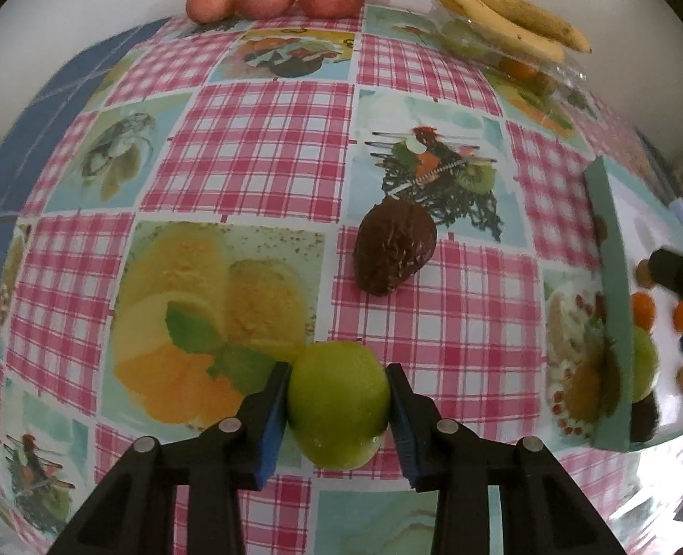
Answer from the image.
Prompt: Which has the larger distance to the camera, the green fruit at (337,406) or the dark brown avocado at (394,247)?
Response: the dark brown avocado

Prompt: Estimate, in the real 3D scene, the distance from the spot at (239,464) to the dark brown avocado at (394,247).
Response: 9.8cm

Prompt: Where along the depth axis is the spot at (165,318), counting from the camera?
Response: 12.5cm

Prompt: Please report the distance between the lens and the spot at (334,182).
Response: 15.7cm

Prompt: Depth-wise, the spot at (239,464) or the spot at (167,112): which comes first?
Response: the spot at (239,464)

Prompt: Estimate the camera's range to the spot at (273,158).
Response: 16.0cm

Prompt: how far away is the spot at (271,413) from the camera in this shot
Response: 8.0cm

